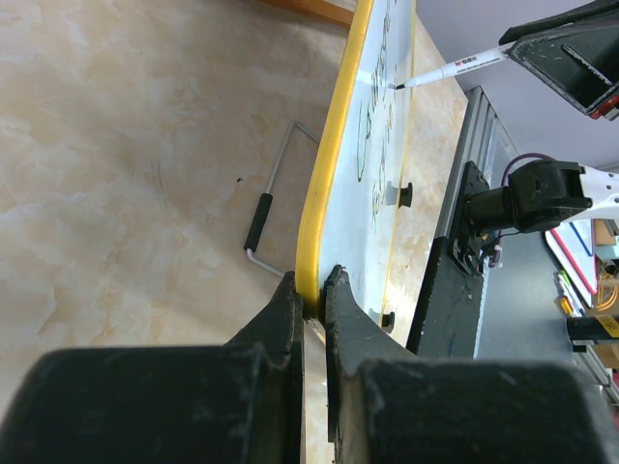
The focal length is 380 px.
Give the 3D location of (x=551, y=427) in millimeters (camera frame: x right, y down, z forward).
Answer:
(20, 16, 31)

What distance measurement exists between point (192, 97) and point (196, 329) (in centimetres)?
17.6

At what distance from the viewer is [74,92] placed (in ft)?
0.77

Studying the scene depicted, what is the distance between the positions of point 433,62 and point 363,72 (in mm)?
558

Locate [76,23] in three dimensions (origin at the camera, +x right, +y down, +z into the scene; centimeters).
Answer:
(-15.5, -13.6, 24.3)

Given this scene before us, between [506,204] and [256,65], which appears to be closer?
[256,65]

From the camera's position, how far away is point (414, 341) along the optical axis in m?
0.43

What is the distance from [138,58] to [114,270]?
15.2cm

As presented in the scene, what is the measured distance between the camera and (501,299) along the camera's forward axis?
620mm

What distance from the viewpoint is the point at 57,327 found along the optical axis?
0.21 meters

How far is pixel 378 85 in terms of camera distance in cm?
19.4

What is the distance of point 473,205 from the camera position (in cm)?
55.7

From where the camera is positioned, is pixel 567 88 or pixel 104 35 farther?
pixel 567 88

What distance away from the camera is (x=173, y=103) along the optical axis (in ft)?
0.92

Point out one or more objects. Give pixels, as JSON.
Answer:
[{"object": "wire stand", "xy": [266, 198]}]

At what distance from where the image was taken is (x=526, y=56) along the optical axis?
269 mm

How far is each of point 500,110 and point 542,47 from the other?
0.56 meters

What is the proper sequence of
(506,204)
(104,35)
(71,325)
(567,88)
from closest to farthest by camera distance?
(71,325) < (104,35) < (567,88) < (506,204)
